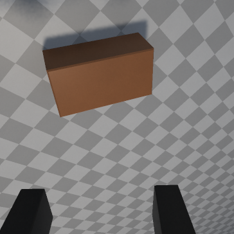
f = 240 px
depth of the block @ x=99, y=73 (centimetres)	19.4
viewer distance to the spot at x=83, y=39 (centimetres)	21.0
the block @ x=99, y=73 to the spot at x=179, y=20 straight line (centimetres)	9.9
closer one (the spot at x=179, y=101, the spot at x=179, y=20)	spot at x=179, y=20
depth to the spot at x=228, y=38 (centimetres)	26.0
